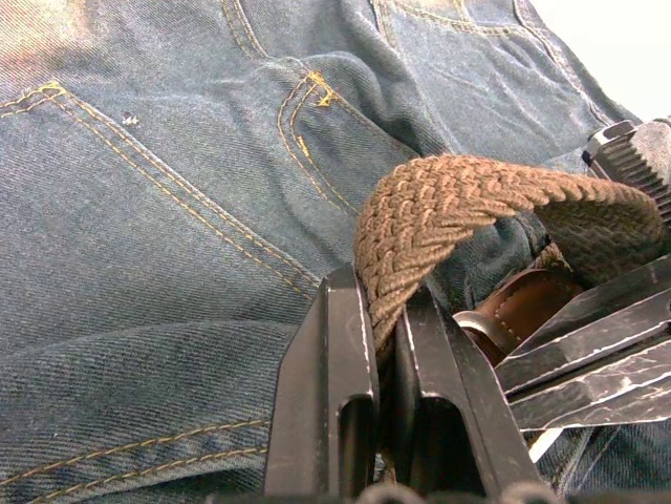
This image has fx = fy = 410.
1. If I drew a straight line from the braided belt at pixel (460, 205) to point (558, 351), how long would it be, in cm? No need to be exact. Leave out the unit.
4
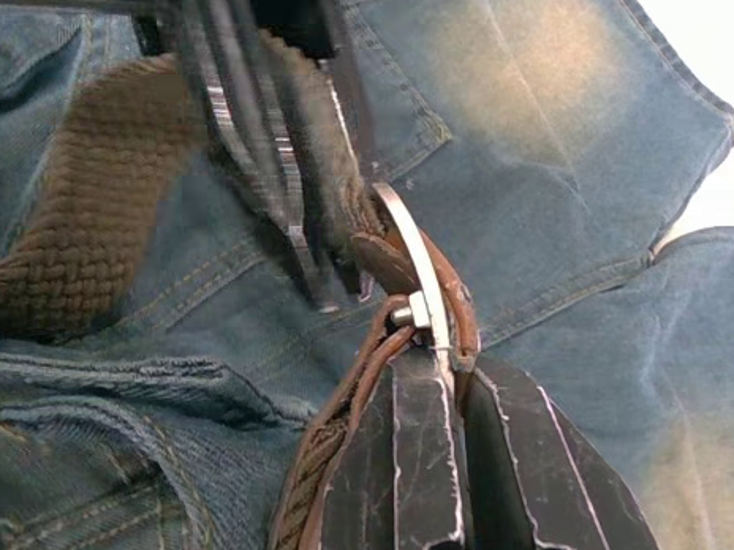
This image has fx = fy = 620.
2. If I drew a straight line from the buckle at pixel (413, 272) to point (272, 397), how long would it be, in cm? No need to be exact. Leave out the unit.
11
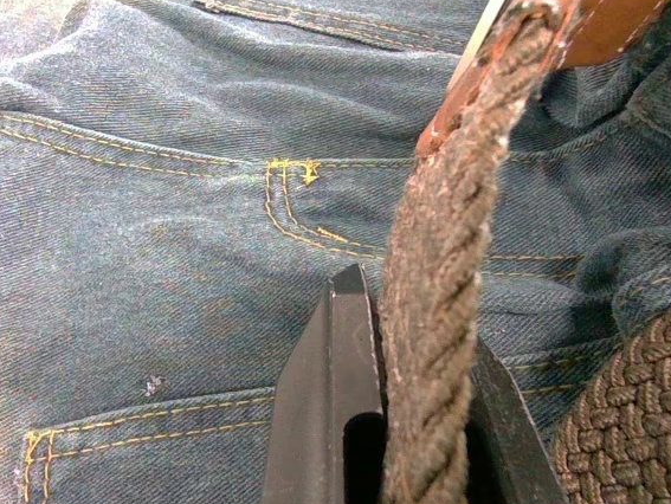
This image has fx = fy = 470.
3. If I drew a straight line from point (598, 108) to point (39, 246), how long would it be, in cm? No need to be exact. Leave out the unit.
17
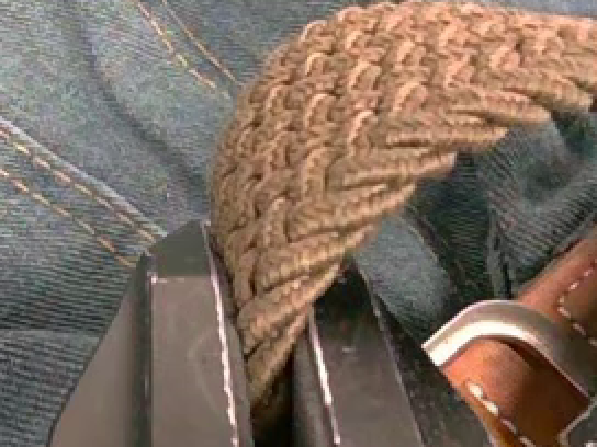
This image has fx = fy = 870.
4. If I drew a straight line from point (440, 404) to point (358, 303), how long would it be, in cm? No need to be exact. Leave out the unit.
1
